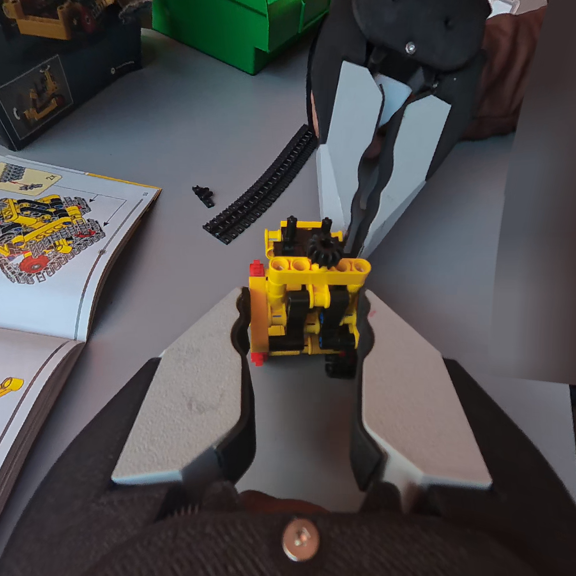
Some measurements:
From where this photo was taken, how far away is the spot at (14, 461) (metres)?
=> 0.13
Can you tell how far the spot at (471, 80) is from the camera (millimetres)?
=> 179
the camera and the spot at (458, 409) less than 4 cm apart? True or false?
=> False.
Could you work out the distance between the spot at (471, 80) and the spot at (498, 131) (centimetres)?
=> 19
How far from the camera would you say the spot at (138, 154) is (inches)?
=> 10
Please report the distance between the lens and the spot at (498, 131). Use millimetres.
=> 323
